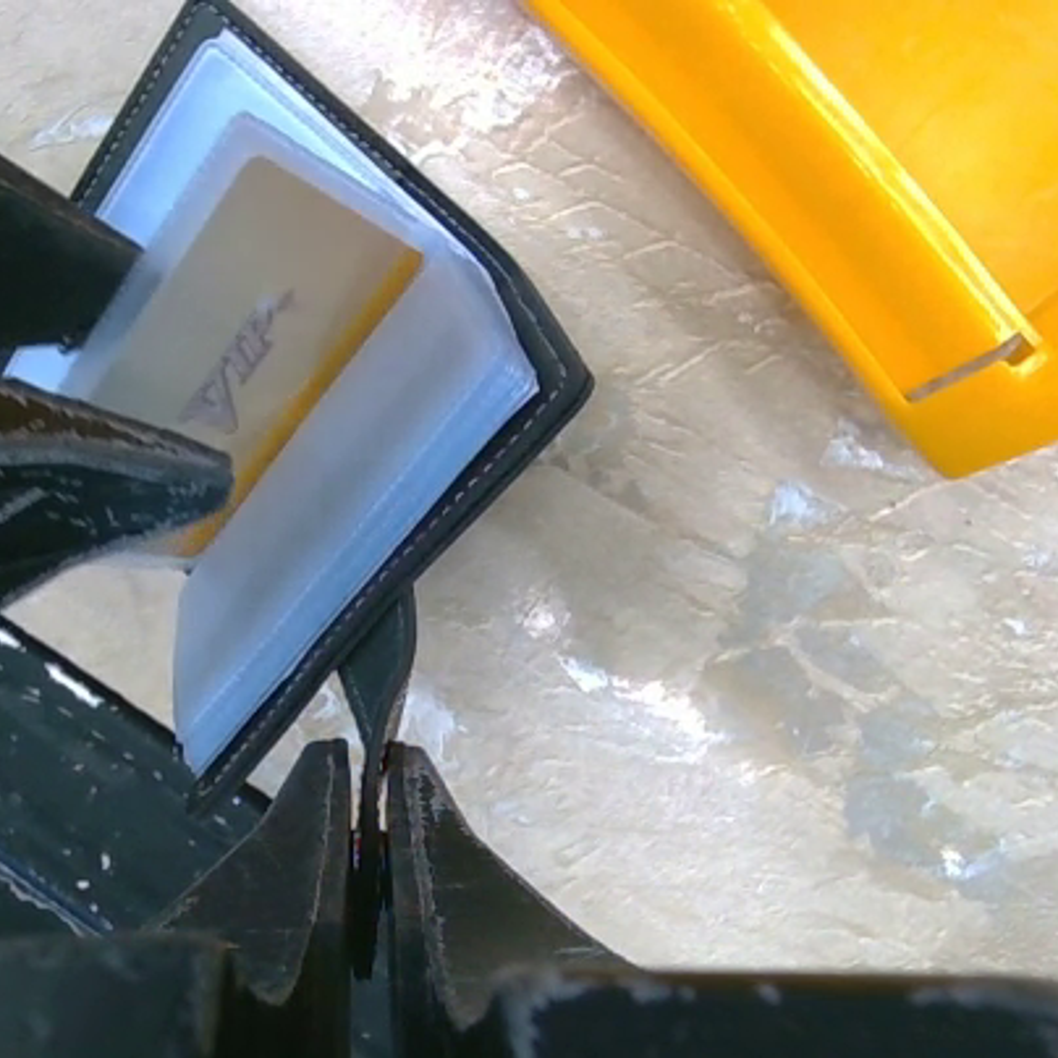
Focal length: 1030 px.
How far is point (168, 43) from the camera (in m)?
0.21
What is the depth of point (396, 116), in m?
0.21
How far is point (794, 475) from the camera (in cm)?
19.8
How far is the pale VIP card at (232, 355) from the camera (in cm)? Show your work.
Actual size ≈ 3.7 cm
Endpoints: (152, 296), (307, 412)
Size in the image = sqrt((307 - 152)^2 + (412 - 296)^2) = 194 px
Distance = focal length * actual size / size in the image = 1030 * 3.7 / 194 = 19.6 cm
